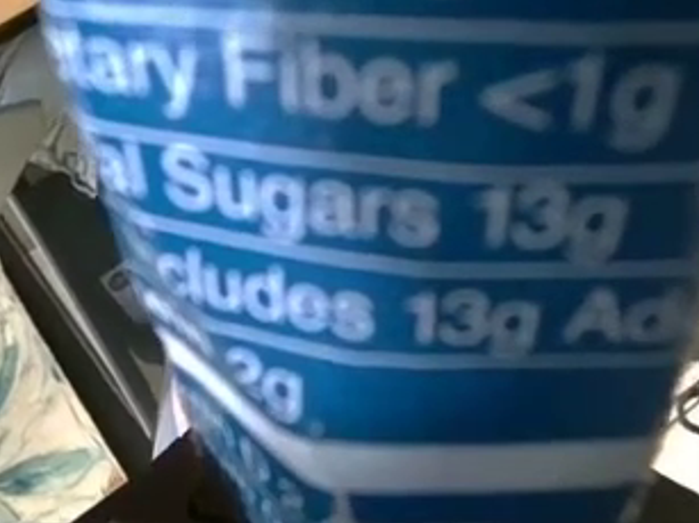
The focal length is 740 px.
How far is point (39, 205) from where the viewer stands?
1110 mm

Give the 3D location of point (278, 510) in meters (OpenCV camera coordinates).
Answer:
(-0.006, 0.020, 0.059)

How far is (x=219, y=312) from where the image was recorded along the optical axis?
0.059 meters

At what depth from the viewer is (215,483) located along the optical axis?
0.065 metres

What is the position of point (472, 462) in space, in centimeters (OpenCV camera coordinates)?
(0.9, 1.5, 5.7)

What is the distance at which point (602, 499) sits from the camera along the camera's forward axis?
62mm

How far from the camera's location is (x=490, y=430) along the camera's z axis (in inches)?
2.22

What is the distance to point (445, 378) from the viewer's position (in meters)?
0.055

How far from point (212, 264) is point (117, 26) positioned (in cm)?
1.9

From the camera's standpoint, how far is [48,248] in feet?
3.687

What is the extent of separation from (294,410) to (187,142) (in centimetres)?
2.2

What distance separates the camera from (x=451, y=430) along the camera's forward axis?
5.6 cm

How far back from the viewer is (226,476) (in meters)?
0.065

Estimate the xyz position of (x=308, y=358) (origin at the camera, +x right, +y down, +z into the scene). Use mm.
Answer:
(-3, 7, 56)
